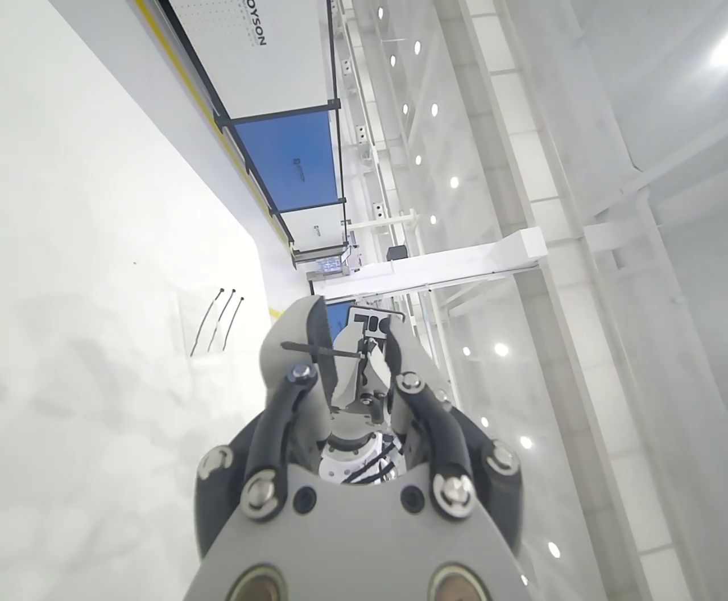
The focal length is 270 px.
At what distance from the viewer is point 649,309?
7.837 ft

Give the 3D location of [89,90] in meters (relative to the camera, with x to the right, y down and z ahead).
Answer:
(-0.265, -0.222, 0.238)

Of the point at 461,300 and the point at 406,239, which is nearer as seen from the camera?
the point at 461,300

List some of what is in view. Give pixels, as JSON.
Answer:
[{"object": "thin black plastic zip tie", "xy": [317, 353]}]

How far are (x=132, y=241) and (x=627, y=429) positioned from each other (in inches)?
161.54

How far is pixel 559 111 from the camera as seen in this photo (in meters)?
2.876

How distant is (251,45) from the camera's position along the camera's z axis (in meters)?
1.408

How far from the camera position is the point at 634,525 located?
2.494m

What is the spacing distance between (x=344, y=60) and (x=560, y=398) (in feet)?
22.943

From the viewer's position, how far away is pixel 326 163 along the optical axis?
231.8 centimetres

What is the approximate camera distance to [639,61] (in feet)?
6.844

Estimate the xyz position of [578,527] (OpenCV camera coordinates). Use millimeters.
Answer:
(2854, 2728, 3214)

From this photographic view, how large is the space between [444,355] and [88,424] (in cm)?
577.5

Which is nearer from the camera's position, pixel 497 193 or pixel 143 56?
pixel 143 56

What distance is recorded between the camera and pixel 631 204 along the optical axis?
7.948 feet

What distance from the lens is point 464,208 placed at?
164.02 inches

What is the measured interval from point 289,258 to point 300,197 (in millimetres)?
1023

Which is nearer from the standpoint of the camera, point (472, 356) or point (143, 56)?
point (143, 56)
